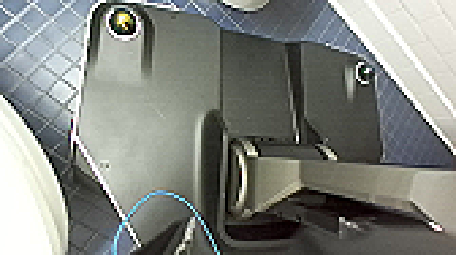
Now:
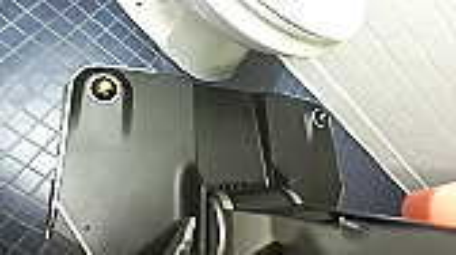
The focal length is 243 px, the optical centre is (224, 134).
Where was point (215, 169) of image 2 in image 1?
[240, 120]
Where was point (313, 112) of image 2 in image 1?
[357, 66]
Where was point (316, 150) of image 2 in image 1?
[356, 109]
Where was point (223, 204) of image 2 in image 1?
[248, 153]
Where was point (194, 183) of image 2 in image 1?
[214, 131]
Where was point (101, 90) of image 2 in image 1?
[120, 23]
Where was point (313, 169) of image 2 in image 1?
[351, 129]
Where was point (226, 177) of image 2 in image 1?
[252, 129]
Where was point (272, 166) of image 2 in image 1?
[304, 122]
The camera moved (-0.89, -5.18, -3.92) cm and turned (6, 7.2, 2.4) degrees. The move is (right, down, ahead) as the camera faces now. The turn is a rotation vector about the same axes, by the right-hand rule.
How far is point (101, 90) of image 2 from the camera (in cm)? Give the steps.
Match in image 1: (120, 23)
Lens distortion: small
With the camera's turn undone = (120, 23) rotated by (-6, -7.2, -2.4) degrees = (83, 52)
Shift in y = 52 - 90 = -38 px
Pixels from centre = 52 - 134 = -82 px
Depth = (focal length × move down - pixels from centre × move ahead) / shift = (243 × (-5.18) - (-82) × (-3.92)) / (-38) = (-1258.74 - 321.44) / (-38) = -1580.18 / (-38) = 41.6 cm
